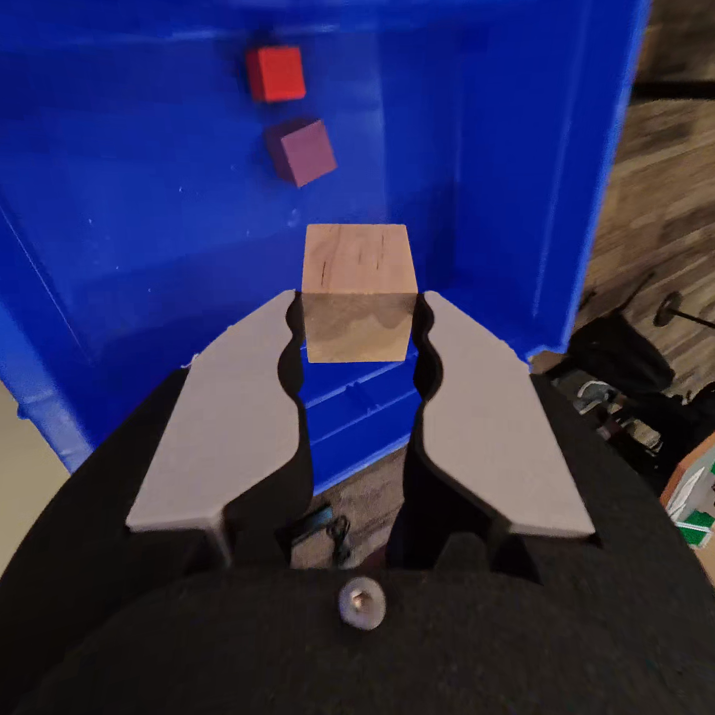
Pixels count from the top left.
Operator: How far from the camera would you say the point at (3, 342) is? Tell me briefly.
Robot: Its depth is about 151 millimeters.
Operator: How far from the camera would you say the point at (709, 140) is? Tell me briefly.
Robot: Its depth is about 1831 millimeters.
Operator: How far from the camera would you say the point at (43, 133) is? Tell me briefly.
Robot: Its depth is about 161 millimeters.
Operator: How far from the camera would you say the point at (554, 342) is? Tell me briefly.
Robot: Its depth is about 276 millimeters.
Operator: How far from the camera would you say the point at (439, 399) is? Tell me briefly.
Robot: Its depth is about 85 millimeters.
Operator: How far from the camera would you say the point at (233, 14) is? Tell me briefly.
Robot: Its depth is about 150 millimeters.
